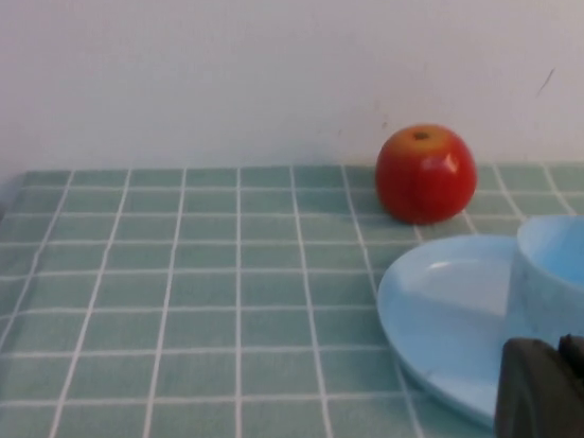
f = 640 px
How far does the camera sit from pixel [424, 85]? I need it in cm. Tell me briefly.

Pixel [424, 85] lies at roughly 58.3 cm from the camera.

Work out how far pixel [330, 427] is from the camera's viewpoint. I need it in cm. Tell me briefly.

Seen from the camera, pixel [330, 427] lies at a depth of 35.2 cm.

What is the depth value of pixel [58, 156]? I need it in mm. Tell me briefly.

The camera sees pixel [58, 156] at a depth of 591 mm.

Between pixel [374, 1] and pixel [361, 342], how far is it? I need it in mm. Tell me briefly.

Taking depth into account, pixel [361, 342] and pixel [374, 1] are 291 mm apart.

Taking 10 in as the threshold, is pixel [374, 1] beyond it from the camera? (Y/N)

Y.

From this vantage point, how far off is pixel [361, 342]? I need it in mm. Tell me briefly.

The camera is separated from pixel [361, 342] by 411 mm.

